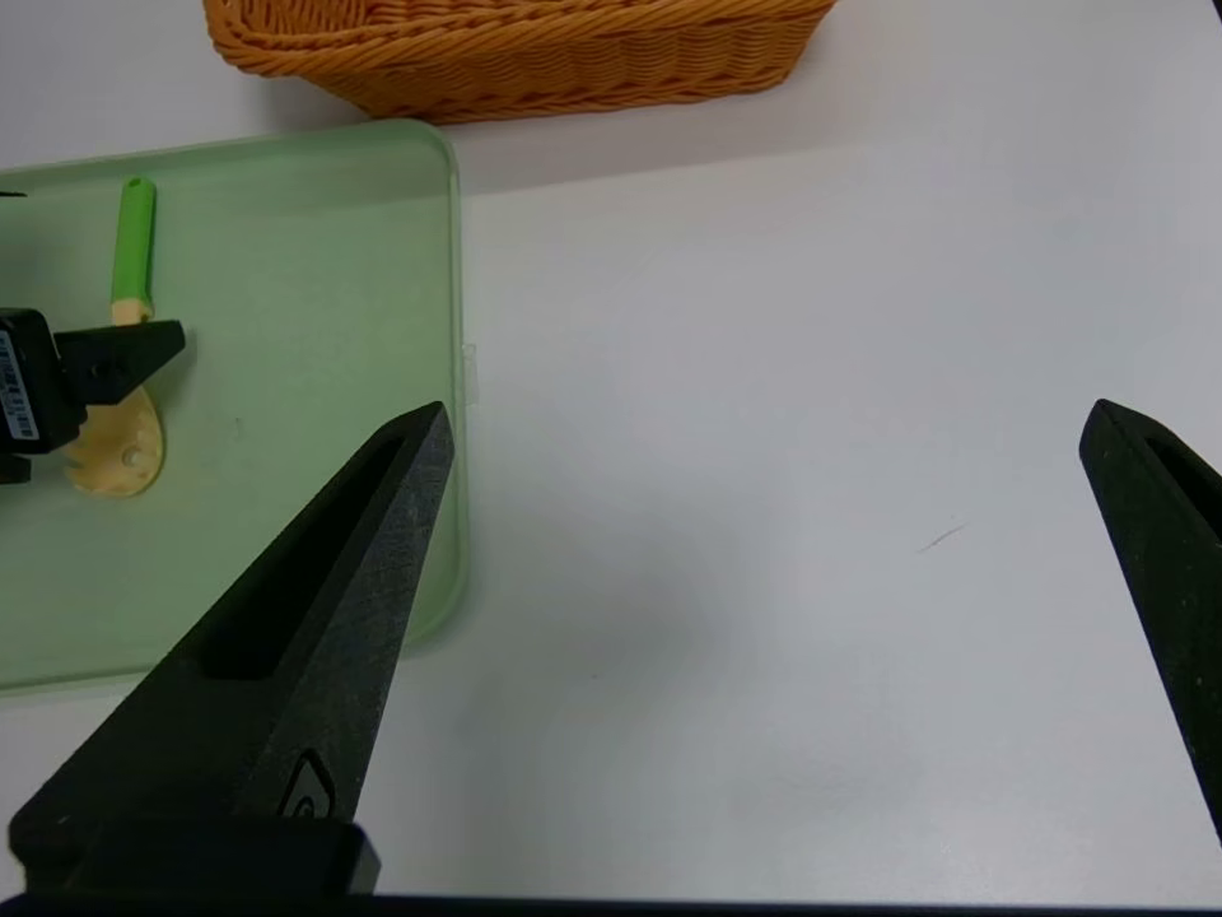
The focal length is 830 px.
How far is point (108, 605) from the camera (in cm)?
35.4
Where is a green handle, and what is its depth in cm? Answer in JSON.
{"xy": [134, 237], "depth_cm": 40.4}
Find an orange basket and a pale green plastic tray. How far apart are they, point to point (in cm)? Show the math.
Orange basket: at (446, 61), depth ≈ 36.4 cm
Pale green plastic tray: at (43, 583), depth ≈ 35.9 cm
Gap across the image ≈ 29.0 cm
Depth gap = 36.4 - 35.9 = 0.5 cm
Total distance = sqrt(gap across the image^2 + depth gap^2) = sqrt(29.0^2 + 0.5^2) = 29.0 cm
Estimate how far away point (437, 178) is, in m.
0.420
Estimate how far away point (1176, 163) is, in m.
0.405
